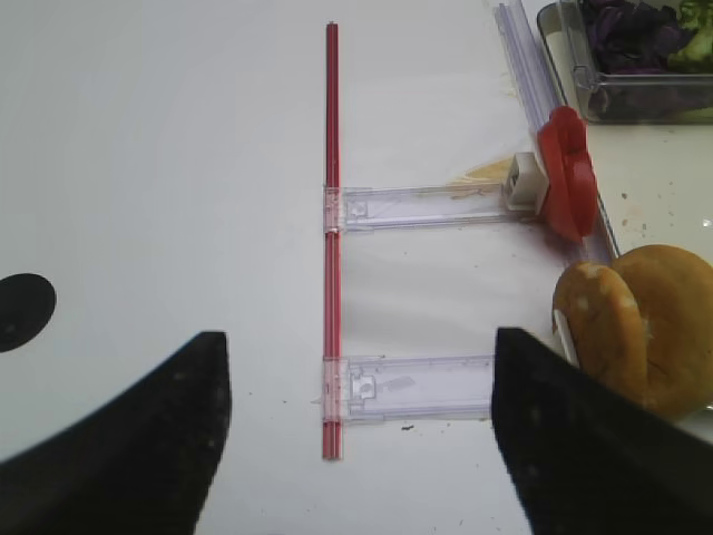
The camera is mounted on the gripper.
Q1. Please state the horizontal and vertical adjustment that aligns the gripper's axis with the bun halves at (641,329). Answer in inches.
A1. 5.0 in to the right, 2.2 in down

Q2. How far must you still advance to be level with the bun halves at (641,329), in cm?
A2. approx. 11.2 cm

